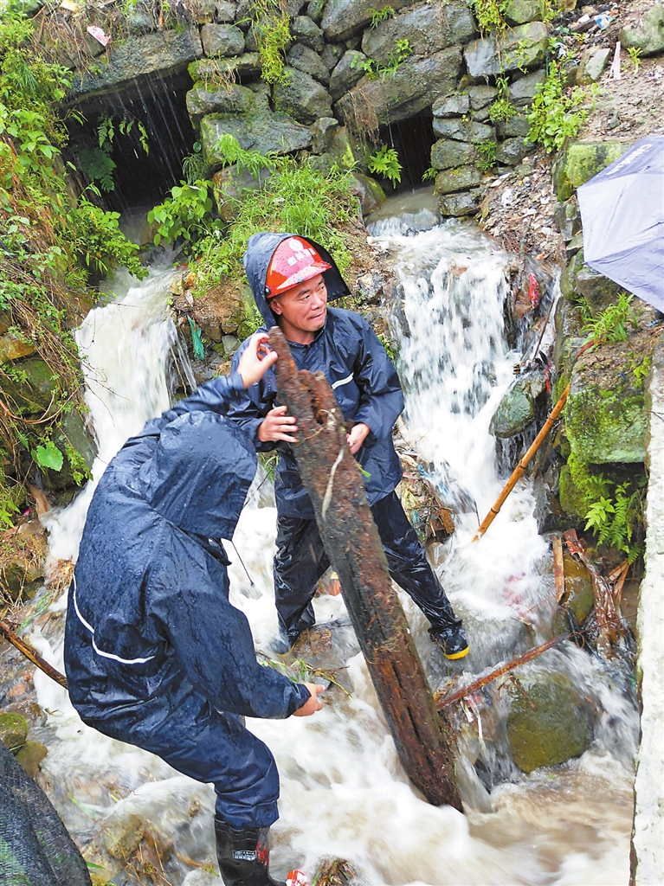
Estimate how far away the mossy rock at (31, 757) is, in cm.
384.2
